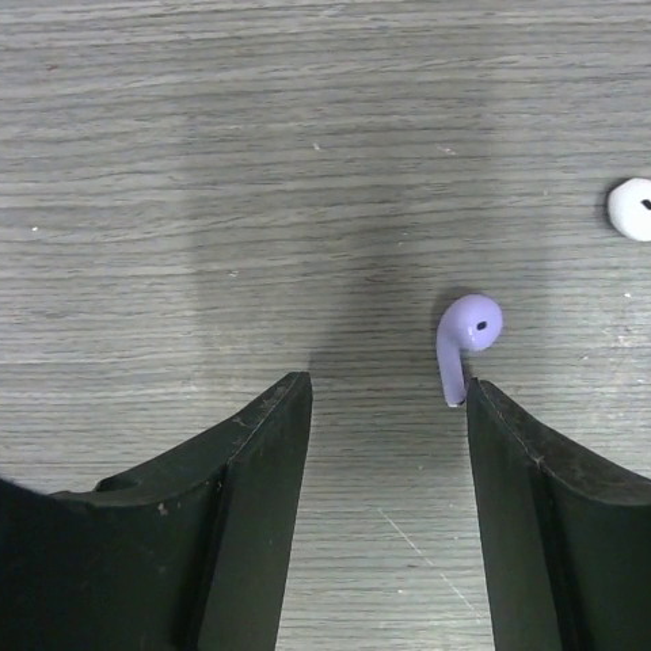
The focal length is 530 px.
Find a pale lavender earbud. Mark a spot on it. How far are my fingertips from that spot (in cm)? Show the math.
Where the fingertips would meet: pixel (385, 388), depth ≈ 14.9 cm
Pale lavender earbud: pixel (469, 326), depth ≈ 14.5 cm
Forward = object depth − fingertip depth = 14.5 − 14.9 = -0.4 cm
Right of the fingertips ≈ 2.3 cm
Down from the fingertips ≈ -1.7 cm
Distance = √(forward² + right² + down²) = √((-0.4)² + 2.3² + (-1.7)²) = 2.9 cm
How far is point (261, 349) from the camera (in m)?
0.15
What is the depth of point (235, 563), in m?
0.08
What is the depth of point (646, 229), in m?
0.14
